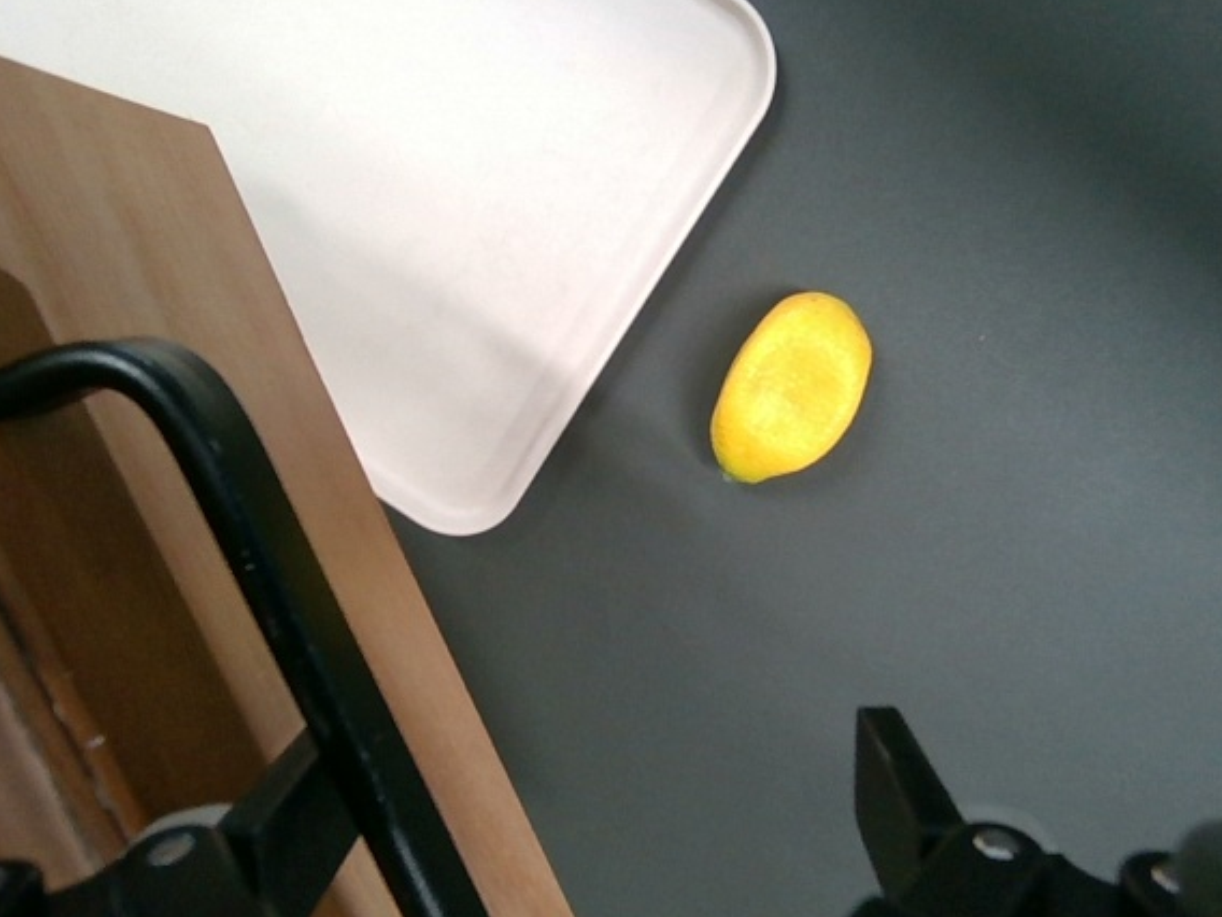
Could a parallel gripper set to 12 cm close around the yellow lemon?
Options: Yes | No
Yes
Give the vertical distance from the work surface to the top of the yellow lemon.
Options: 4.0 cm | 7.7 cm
4.0 cm
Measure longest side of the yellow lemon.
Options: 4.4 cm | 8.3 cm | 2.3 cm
8.3 cm
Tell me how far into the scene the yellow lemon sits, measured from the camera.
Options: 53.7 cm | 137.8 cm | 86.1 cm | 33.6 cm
33.6 cm
